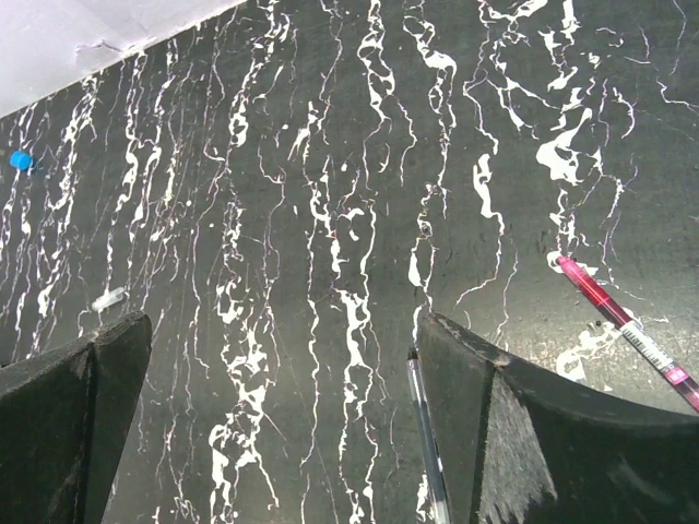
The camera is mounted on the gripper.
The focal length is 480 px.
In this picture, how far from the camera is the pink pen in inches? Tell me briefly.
Roughly 10.8 in from the viewpoint.
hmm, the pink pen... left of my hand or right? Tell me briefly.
Right.
